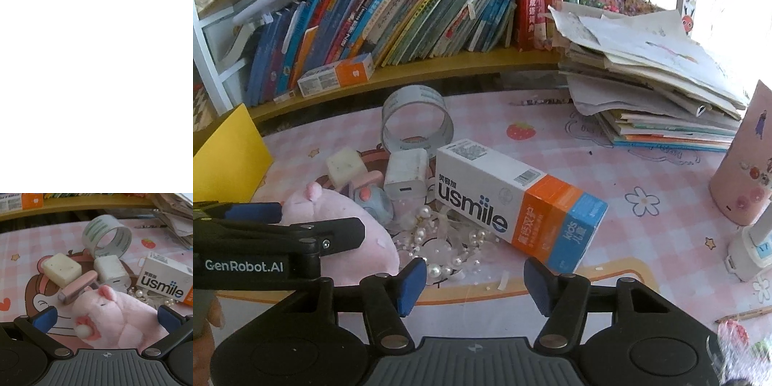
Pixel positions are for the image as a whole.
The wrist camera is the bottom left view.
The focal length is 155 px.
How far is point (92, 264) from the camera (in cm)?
28.9
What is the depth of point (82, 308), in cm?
13.4
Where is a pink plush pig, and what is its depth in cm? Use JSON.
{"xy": [120, 319], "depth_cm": 13.3}
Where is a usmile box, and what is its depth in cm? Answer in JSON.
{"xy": [175, 284], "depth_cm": 23.2}
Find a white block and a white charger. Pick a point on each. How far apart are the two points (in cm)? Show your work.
White block: pixel (62, 269), depth ≈ 23.1 cm
White charger: pixel (112, 271), depth ≈ 24.9 cm
Gap across the image ≈ 7.9 cm
Depth gap = 24.9 − 23.1 = 1.8 cm
Distance = √(gap across the image² + depth gap²) = √(7.9² + 1.8²) = 8.1 cm
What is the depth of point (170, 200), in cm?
34.7
